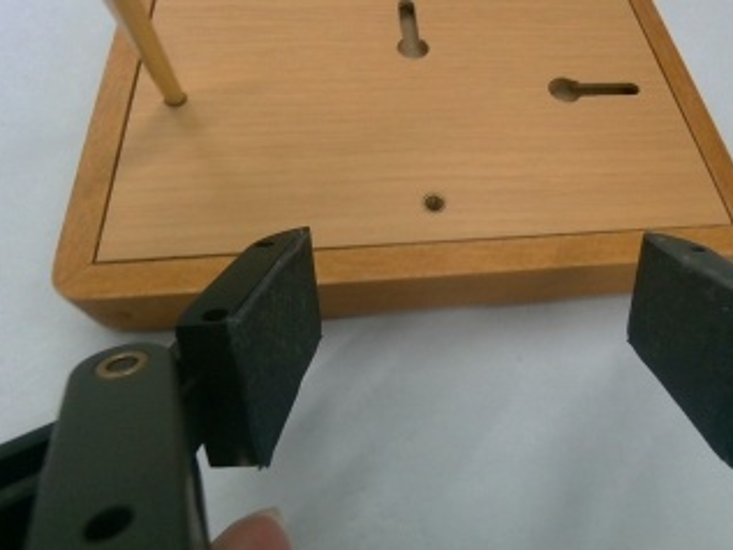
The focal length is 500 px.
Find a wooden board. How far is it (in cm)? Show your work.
Location: (331, 130)
Opposite edges: (82, 164), (729, 164)
Size in the image = 729 - 82 = 647 px
Physical size: about 17.3 cm
Distance from the camera = focal length * physical size / size in the image = 500 * 17.3 / 647 = 13.4 cm
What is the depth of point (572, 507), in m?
0.111
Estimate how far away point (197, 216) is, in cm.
12.0
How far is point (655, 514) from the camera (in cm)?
11.2
